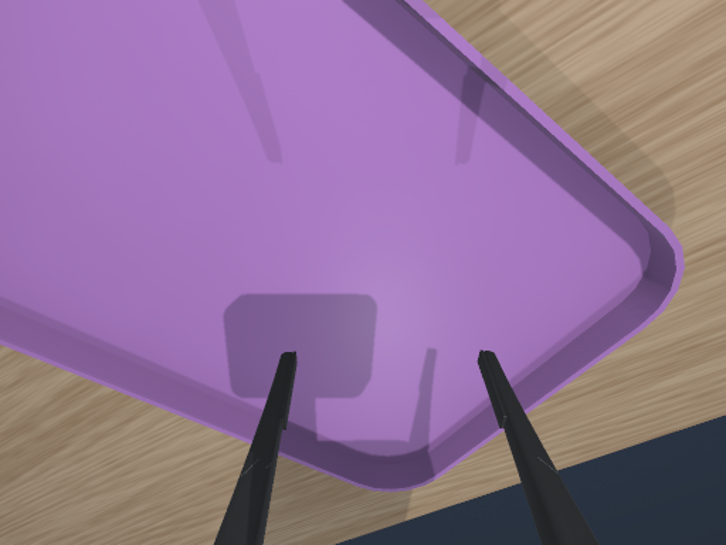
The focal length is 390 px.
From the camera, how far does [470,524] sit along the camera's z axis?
2085mm

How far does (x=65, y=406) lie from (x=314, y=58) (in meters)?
0.238

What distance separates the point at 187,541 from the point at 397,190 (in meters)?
0.328

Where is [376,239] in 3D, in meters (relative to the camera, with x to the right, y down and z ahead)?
(0.006, -0.015, 0.170)

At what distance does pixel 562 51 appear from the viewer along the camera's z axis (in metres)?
0.136

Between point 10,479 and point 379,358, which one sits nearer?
point 379,358

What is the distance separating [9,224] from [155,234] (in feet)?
0.199

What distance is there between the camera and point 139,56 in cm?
13.3

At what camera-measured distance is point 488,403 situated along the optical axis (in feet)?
0.739

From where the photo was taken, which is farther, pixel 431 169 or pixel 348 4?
pixel 431 169

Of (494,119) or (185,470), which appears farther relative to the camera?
(185,470)

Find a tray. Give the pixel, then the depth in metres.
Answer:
[306,223], 0.166 metres

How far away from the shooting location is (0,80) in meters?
0.137

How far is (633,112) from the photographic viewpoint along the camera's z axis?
0.482ft

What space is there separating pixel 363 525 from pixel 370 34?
12.69 inches

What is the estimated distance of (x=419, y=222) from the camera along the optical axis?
0.545 ft

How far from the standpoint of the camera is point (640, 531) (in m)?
2.138

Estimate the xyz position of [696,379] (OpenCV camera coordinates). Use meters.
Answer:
(0.189, 0.061, 0.221)
